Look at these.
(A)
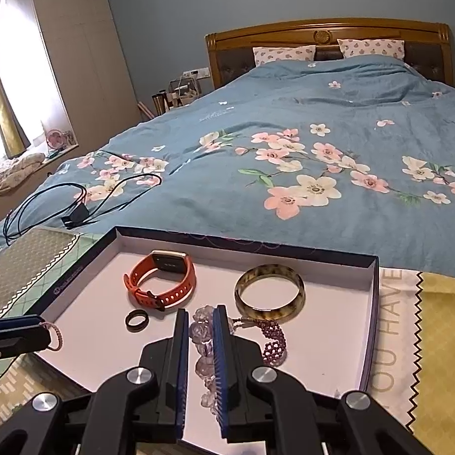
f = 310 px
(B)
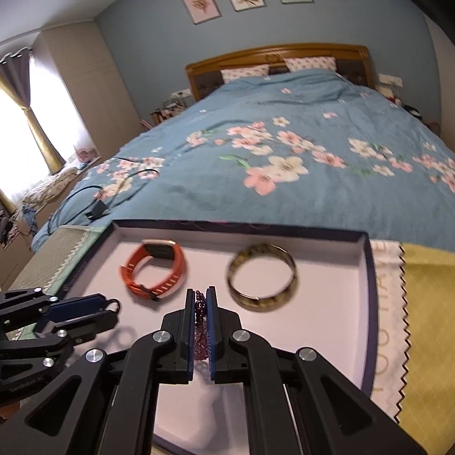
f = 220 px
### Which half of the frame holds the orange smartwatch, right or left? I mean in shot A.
left

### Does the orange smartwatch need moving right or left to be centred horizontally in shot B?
right

